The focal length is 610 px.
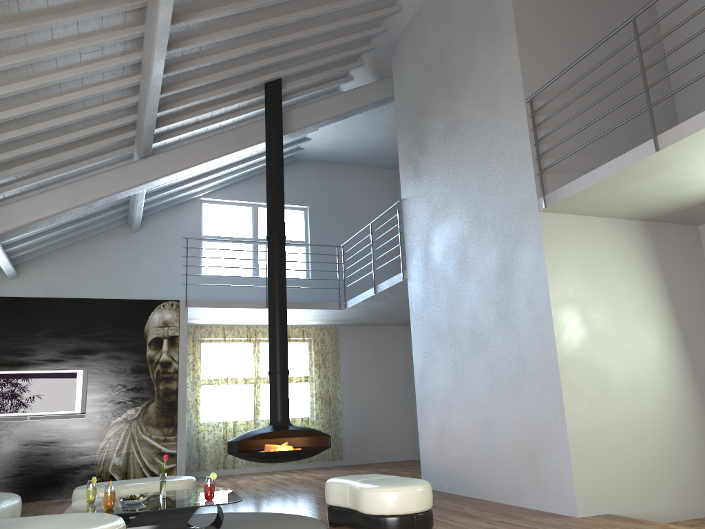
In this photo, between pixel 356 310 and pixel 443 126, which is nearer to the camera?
pixel 443 126

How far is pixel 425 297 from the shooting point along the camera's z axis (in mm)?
7204

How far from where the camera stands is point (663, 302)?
560 centimetres

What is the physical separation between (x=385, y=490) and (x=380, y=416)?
711 centimetres

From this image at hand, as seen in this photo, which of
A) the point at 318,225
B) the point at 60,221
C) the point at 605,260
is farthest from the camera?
the point at 318,225

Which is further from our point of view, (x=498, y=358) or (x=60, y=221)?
(x=60, y=221)

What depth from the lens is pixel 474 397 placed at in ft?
20.2

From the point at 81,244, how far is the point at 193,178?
2171 mm

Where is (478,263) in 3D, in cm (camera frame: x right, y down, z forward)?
(127, -1, 619)

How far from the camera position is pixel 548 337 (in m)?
5.14

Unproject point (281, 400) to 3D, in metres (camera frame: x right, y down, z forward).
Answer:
(-0.80, 1.54, 6.90)

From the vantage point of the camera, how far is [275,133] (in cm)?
768

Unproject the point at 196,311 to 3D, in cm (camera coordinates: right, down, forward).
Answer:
(-237, 72, 926)

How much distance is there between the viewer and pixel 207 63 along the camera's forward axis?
21.4 ft

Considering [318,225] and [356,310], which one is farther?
[318,225]

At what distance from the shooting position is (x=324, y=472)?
963 cm

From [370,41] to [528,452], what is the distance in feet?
18.7

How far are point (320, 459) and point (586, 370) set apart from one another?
40.4 feet

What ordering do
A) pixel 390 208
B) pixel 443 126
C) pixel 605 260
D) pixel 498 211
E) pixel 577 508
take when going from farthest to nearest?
pixel 390 208 > pixel 443 126 > pixel 498 211 > pixel 605 260 > pixel 577 508

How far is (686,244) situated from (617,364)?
1.56 meters

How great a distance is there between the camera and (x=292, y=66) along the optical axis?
785 centimetres

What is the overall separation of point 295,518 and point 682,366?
369cm

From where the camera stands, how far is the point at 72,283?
9981 mm
